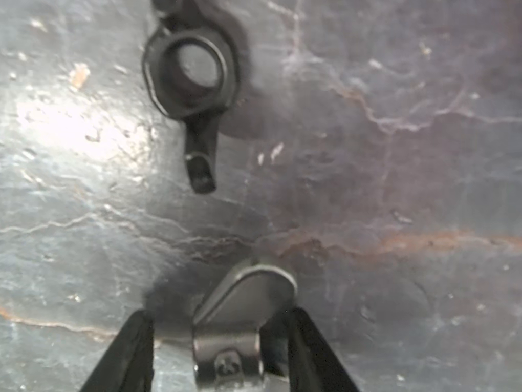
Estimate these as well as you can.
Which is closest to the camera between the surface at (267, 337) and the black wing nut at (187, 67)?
black wing nut at (187, 67)
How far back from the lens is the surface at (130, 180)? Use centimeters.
8
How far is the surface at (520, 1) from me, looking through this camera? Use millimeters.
70
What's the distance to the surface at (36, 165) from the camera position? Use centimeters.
8
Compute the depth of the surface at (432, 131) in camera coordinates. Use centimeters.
8
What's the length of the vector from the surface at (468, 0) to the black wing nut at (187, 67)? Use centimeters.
6
